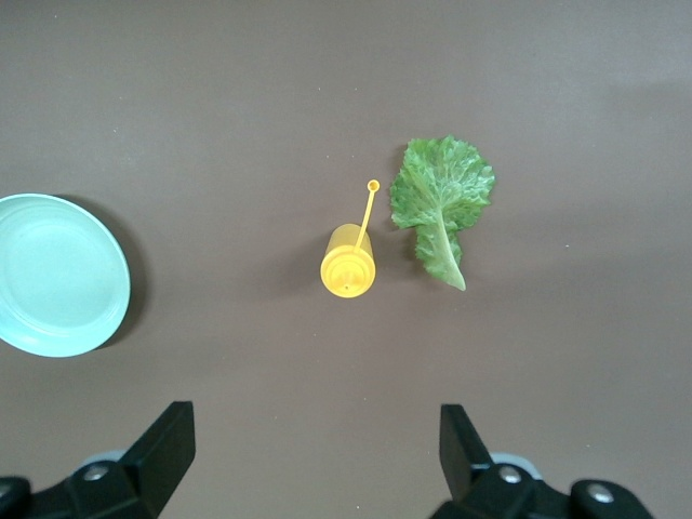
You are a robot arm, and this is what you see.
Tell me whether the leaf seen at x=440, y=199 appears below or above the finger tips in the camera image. Above
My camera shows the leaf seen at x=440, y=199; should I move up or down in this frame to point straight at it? up
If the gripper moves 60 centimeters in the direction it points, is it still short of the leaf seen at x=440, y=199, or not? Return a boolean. False
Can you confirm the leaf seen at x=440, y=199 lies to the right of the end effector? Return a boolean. True
